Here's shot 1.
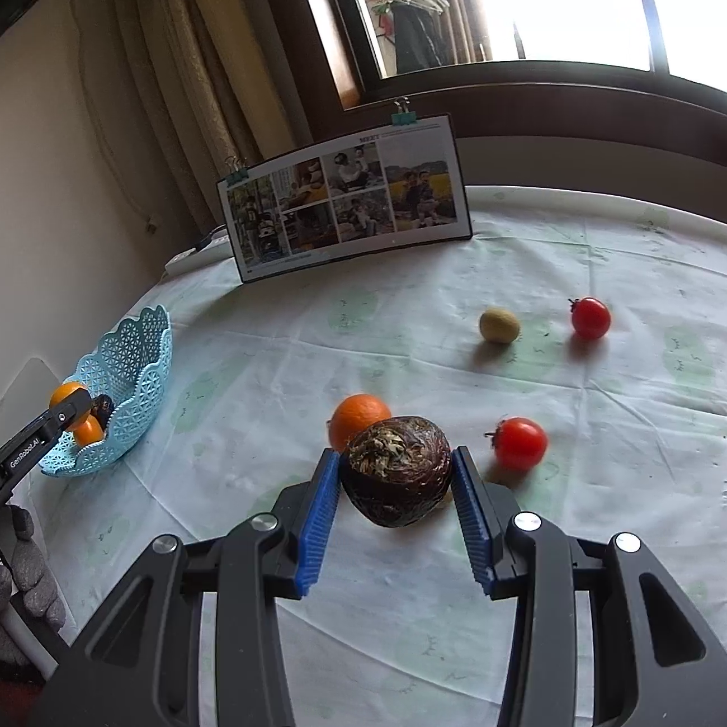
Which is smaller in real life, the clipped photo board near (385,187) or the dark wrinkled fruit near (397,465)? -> the dark wrinkled fruit
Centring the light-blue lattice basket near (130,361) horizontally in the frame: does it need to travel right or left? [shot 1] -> right
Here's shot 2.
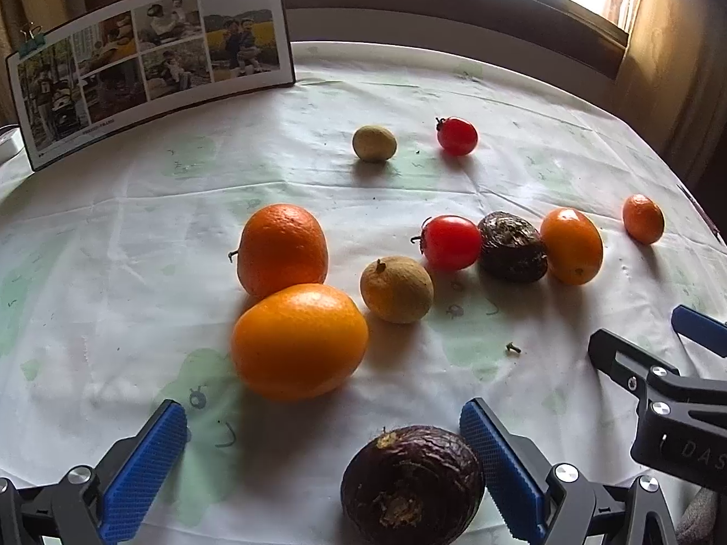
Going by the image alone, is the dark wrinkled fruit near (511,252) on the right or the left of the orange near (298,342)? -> right
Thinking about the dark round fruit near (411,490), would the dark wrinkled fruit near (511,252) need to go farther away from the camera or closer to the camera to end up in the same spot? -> closer
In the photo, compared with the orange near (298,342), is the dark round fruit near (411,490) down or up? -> down
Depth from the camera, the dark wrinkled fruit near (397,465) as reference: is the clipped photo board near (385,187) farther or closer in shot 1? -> farther
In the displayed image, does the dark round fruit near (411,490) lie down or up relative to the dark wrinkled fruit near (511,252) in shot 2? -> down
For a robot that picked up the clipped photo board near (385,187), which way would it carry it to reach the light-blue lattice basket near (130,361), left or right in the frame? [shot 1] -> left
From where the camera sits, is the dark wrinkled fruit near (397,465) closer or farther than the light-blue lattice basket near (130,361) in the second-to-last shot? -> closer
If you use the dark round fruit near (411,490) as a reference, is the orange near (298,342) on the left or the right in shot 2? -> left
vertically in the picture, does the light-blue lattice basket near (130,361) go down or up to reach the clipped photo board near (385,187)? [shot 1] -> up
